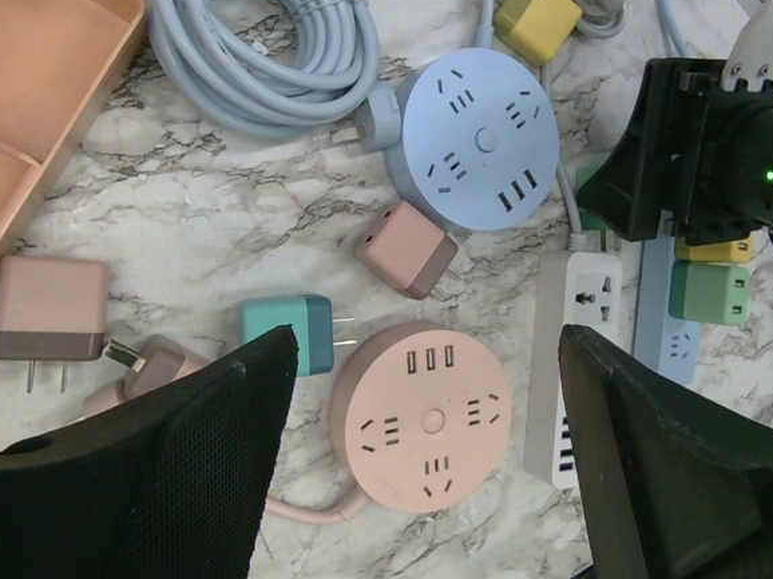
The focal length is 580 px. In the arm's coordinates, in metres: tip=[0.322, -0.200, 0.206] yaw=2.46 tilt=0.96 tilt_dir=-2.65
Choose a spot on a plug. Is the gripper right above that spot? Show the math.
Plug: pixel (405, 250)
Going straight down, the gripper lands at: (278, 295)
Gap right in the image ≈ 0.069 m
Gap up in the image ≈ 0.023 m
Image right, in the arm's axes = (cos(yaw), sin(yaw)) = (cos(2.46), sin(2.46)) = (-0.777, 0.630)
Image up, in the arm's axes = (-sin(yaw), cos(yaw)) = (-0.630, -0.777)
Move = gap right × image right + gap up × image up = 0.069 × (-0.777, 0.630) + 0.023 × (-0.630, -0.777) = (-0.068, 0.026) m
New position = tip + move = (0.322, -0.200) + (-0.068, 0.026) = (0.254, -0.174) m
Distance to move = √((-0.068)² + 0.026²) = 0.073 m
Lined up (within 0.02 m)? 0.073 ≥ 0.02, so no
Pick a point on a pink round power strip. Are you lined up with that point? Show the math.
Pink round power strip: pixel (420, 408)
Going straight down, the gripper lands at: (278, 295)
Gap right in the image ≈ 0.078 m
Gap up in the image ≈ -0.067 m
Image right, in the arm's axes = (cos(yaw), sin(yaw)) = (cos(2.46), sin(2.46)) = (-0.777, 0.630)
Image up, in the arm's axes = (-sin(yaw), cos(yaw)) = (-0.630, -0.777)
Move = gap right × image right + gap up × image up = 0.078 × (-0.777, 0.630) + (-0.067) × (-0.630, -0.777) = (-0.018, 0.101) m
New position = tip + move = (0.322, -0.200) + (-0.018, 0.101) = (0.304, -0.099) m
Distance to move = √((-0.018)² + 0.101²) = 0.103 m
Lined up (within 0.02 m)? 0.103 ≥ 0.02, so no
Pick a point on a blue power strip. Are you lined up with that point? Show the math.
Blue power strip: pixel (665, 348)
Going straight down, the gripper lands at: (278, 295)
Gap right in the image ≈ 0.277 m
Gap up in the image ≈ -0.048 m
Image right, in the arm's axes = (cos(yaw), sin(yaw)) = (cos(2.46), sin(2.46)) = (-0.777, 0.630)
Image up, in the arm's axes = (-sin(yaw), cos(yaw)) = (-0.630, -0.777)
Move = gap right × image right + gap up × image up = 0.277 × (-0.777, 0.630) + (-0.048) × (-0.630, -0.777) = (-0.185, 0.212) m
New position = tip + move = (0.322, -0.200) + (-0.185, 0.212) = (0.137, 0.012) m
Distance to move = √((-0.185)² + 0.212²) = 0.281 m
Lined up (within 0.02 m)? 0.281 ≥ 0.02, so no
